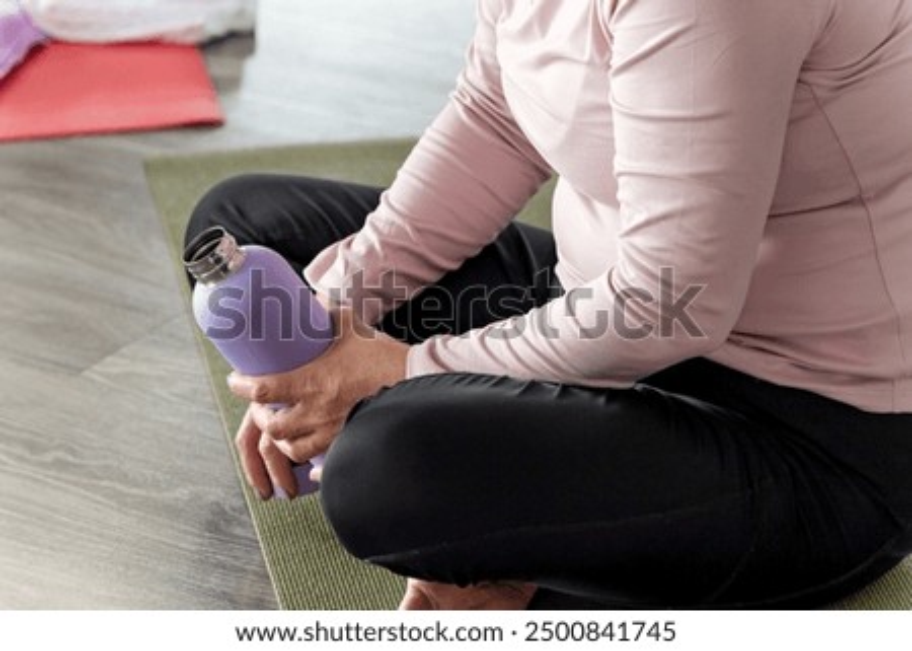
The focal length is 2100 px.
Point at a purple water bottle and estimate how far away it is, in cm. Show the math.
Position in the image: (256, 313)
Edge pixels: (211, 228), (315, 489)
Size in the image = √((315 - 211)² + (489 - 228)²) = 281 px
True size ≈ 18.5 cm
Depth = focal length × true size / size in the image = 2100 × 18.5 / 281 = 138.3 cm
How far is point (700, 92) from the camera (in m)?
1.237
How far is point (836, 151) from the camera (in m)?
1.285
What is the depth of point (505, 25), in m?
1.431
